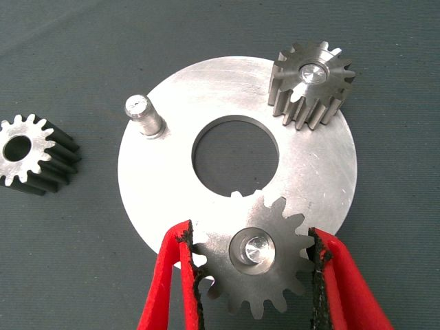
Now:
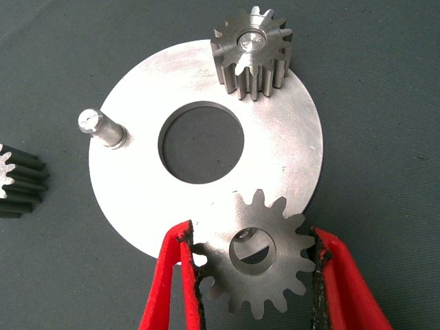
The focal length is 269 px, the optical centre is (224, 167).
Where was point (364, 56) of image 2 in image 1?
[411, 104]
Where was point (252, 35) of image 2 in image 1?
[315, 68]
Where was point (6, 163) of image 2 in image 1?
[46, 139]
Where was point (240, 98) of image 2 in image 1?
[285, 124]
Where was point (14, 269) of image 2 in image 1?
[28, 246]
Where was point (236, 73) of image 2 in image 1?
[292, 100]
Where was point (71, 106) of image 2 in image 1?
[115, 94]
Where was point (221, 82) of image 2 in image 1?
[270, 104]
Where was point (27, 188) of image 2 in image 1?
[58, 167]
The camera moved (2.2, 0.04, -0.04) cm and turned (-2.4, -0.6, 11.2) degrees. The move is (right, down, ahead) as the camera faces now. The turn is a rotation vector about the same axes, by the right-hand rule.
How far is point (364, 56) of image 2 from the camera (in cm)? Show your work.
Same point in image 1: (411, 104)
Lens distortion: small
Without the rotation = (411, 104) rotated by (2.4, 0.6, -11.2) degrees = (401, 55)
Shift in x = 401 - 364 = 37 px
Pixels from centre = 401 - 224 = 177 px
Depth = (focal length * move right - pixels from centre * move ahead) / shift = (269 * 2.2 - 177 * (-0.04)) / 37 = (591.8 - (-7.08)) / 37 = 598.88 / 37 = 16.2 cm
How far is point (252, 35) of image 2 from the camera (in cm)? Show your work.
Same point in image 1: (315, 68)
Lens distortion: small
Without the rotation = (315, 68) rotated by (2.4, 0.6, -11.2) degrees = (297, 38)
Shift in x = 297 - 252 = 45 px
Pixels from centre = 297 - 224 = 73 px
Depth = (focal length * move right - pixels from centre * move ahead) / shift = (269 * 2.2 - 73 * (-0.04)) / 45 = (591.8 - (-2.92)) / 45 = 594.72 / 45 = 13.2 cm
